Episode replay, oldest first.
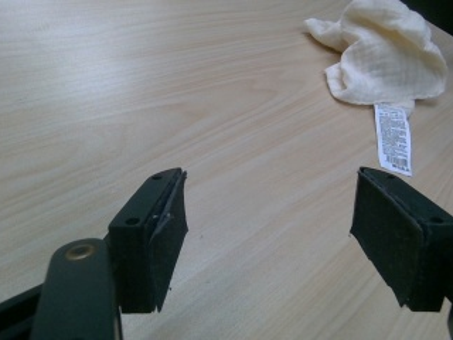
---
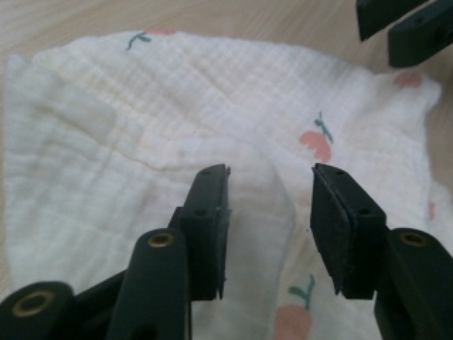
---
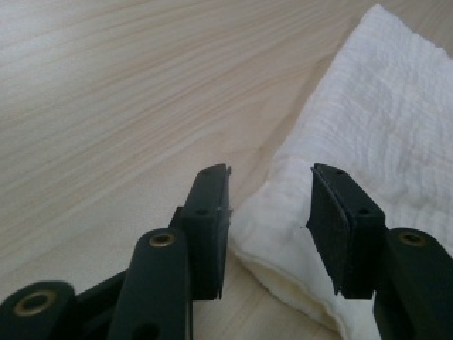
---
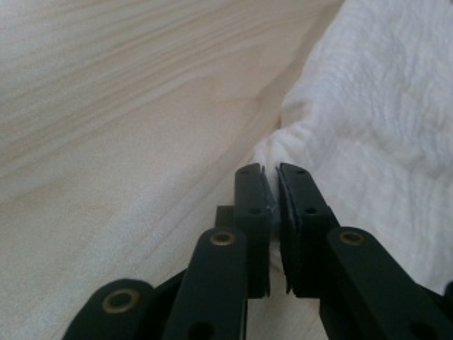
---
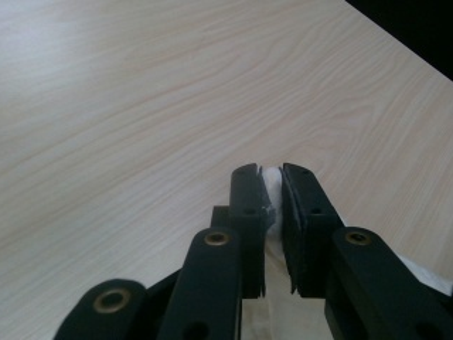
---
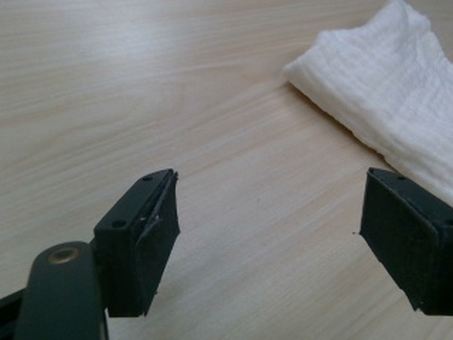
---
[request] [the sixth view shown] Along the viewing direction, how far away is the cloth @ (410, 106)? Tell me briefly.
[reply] Close to 20.5 cm.
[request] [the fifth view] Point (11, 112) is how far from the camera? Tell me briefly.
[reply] That's 22.2 cm.
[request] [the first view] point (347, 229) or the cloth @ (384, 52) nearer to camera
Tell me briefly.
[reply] Point (347, 229) is closest.
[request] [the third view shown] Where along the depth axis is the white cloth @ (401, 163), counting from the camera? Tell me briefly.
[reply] It's about 18.0 cm away.
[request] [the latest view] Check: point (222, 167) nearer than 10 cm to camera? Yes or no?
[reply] no
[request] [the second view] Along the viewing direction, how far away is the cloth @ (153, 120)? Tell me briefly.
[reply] Its depth is about 12.6 cm.
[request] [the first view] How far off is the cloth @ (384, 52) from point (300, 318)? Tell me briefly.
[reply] I get 27.3 cm.
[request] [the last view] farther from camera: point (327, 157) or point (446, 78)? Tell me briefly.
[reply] Looks like point (446, 78).
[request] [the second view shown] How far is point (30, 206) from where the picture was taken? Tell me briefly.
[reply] Approximately 11.4 cm.
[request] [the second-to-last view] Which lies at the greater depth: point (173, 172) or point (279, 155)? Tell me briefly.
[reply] I'd go with point (279, 155).
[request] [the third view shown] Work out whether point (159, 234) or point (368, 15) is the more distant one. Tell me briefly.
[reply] The farther one is point (368, 15).
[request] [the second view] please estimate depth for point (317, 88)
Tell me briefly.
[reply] Looks like 16.7 cm.
